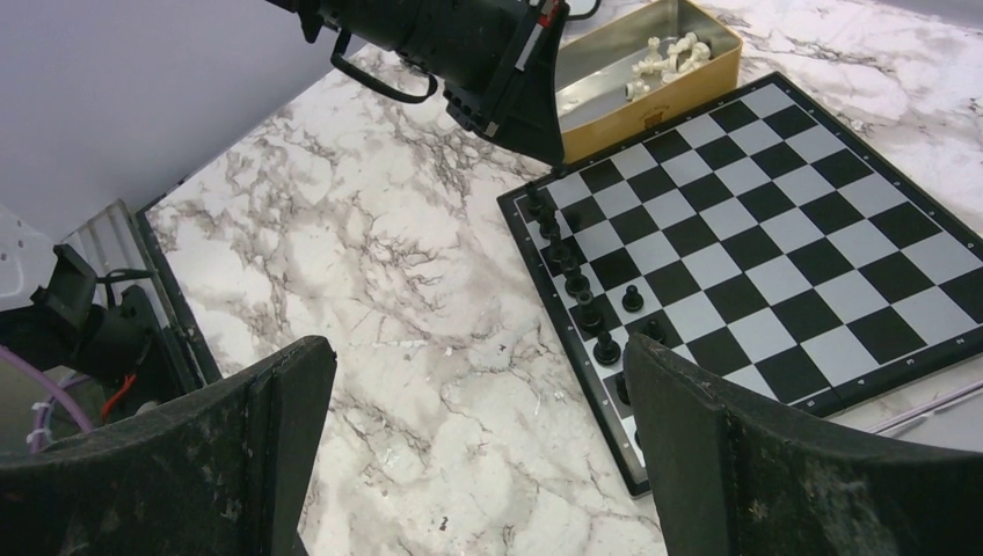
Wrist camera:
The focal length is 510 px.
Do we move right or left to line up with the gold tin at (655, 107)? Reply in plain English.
Right, as far as I can tell.
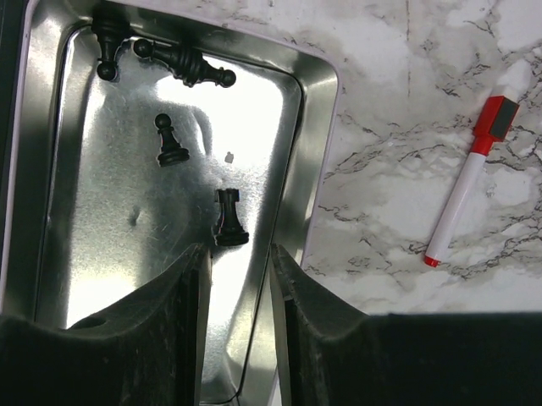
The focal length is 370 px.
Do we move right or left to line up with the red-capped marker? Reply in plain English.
Right, as far as I can tell.
